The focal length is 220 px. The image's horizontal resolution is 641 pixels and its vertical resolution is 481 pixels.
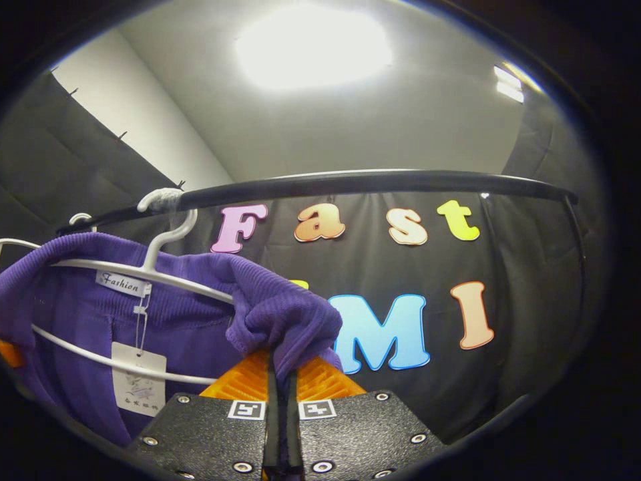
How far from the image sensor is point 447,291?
664mm

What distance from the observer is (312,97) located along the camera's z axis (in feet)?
4.783

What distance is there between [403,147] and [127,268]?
7.790 feet

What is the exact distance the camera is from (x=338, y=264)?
31.91 inches

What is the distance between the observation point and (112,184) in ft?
2.128

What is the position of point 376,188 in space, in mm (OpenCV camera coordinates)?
(40, -40, 140)

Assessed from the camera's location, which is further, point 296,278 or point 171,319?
point 296,278

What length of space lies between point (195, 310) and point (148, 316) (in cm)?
4.3

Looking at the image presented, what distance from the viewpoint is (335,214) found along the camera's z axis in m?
1.005

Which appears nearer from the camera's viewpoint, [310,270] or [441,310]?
[441,310]

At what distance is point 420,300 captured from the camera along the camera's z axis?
2.164 feet

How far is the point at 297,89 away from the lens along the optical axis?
136.3 centimetres

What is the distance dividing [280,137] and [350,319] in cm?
199.9

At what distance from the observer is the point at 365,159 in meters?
2.153

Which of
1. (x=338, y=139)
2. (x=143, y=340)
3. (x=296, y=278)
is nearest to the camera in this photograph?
(x=143, y=340)

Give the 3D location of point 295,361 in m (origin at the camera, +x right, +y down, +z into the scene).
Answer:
(-0.011, 0.075, 0.100)

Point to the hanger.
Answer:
(147, 268)

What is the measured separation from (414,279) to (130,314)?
794 mm
